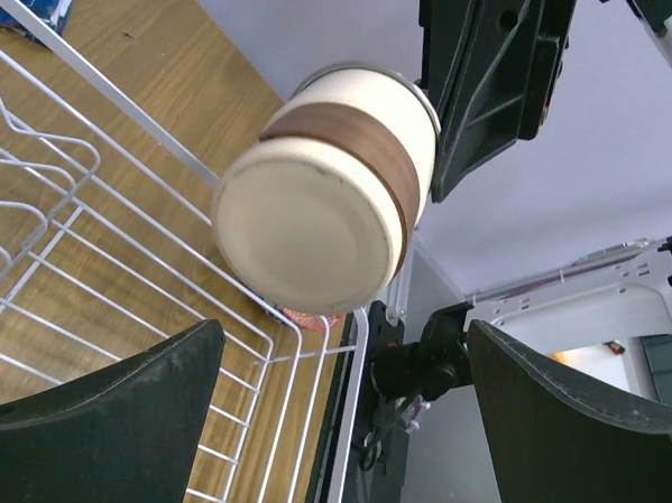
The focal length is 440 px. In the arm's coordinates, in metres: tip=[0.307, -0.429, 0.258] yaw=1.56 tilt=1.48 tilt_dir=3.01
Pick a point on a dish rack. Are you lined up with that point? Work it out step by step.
Dish rack: pixel (106, 275)
Spot straight below the gripper: (61, 424)
Error right in the image ≈ -0.005 m, after correcting for the viewing angle (in raw pixels, the point is right of the landing spot)
Error up in the image ≈ 0.106 m
Image right, in the arm's axes = (cos(yaw), sin(yaw)) = (cos(1.56), sin(1.56)) = (0.011, 1.000)
Image up, in the arm's axes = (-sin(yaw), cos(yaw)) = (-1.000, 0.011)
Move = error right × image right + error up × image up = -0.005 × (0.011, 1.000) + 0.106 × (-1.000, 0.011) = (-0.106, -0.004) m
Goal = tip + move = (0.307, -0.429) + (-0.106, -0.004) = (0.201, -0.433) m
Length of the move = √((-0.106)² + (-0.004)²) = 0.106 m
Lined up (within 0.02 m)? 0.106 ≥ 0.02, so no
